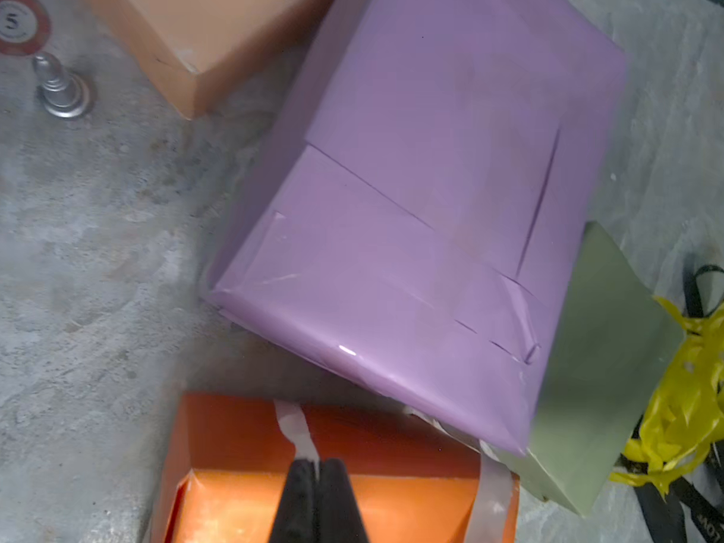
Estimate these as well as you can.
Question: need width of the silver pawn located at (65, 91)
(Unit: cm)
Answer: Something like 3.8 cm.

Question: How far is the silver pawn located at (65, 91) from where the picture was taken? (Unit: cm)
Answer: It's roughly 23.7 cm from the lens.

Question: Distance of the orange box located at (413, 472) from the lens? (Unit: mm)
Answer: It's 203 mm away.

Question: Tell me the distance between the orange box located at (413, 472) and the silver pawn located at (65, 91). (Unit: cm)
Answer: 27.9 cm or so.

